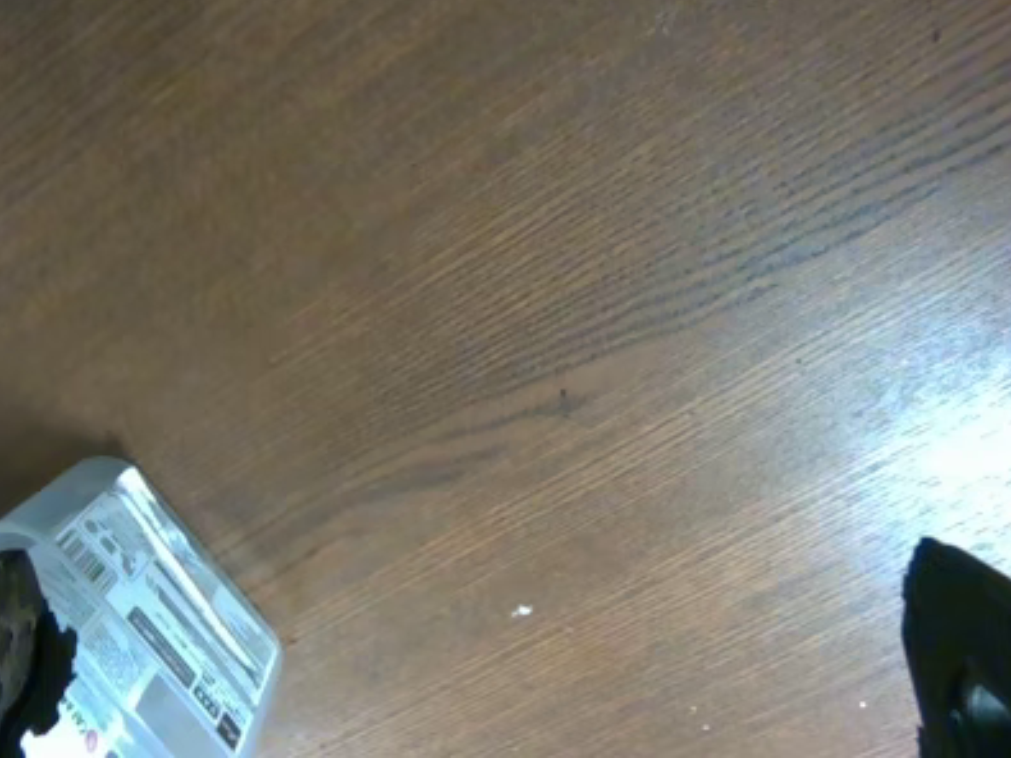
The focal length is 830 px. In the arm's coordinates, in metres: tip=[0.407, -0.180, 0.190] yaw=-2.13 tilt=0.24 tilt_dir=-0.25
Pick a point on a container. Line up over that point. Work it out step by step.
Container: pixel (170, 695)
Going straight down, the gripper lands at: (489, 281)
Error right in the image ~ -0.094 m
Error up in the image ~ -0.118 m
Image right, in the arm's axes = (cos(yaw), sin(yaw)) = (cos(-2.13), sin(-2.13)) = (-0.531, -0.848)
Image up, in the arm's axes = (-sin(yaw), cos(yaw)) = (0.848, -0.531)
Move = error right * image right + error up * image up = -0.094 * (-0.531, -0.848) + (-0.118) * (0.848, -0.531) = (-0.050, 0.142) m
Target = tip + move = (0.407, -0.180) + (-0.050, 0.142) = (0.357, -0.038) m
Length of the move = sqrt((-0.050)**2 + 0.142**2) = 0.151 m
Lined up before the move (within 0.02 m)? 0.151 >= 0.02, so no
